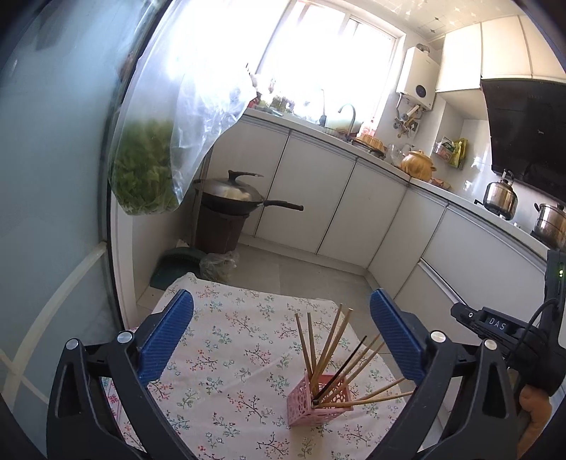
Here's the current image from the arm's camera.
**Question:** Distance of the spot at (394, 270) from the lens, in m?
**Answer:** 1.154 meters

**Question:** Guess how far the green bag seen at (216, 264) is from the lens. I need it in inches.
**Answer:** 32.1 inches

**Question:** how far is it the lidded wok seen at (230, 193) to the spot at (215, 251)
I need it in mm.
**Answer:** 305 millimeters

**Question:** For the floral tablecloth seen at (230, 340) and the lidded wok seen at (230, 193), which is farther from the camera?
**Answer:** the lidded wok

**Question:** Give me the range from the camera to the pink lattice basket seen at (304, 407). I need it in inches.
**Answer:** 9.8 inches

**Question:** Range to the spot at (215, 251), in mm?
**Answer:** 1019 millimeters

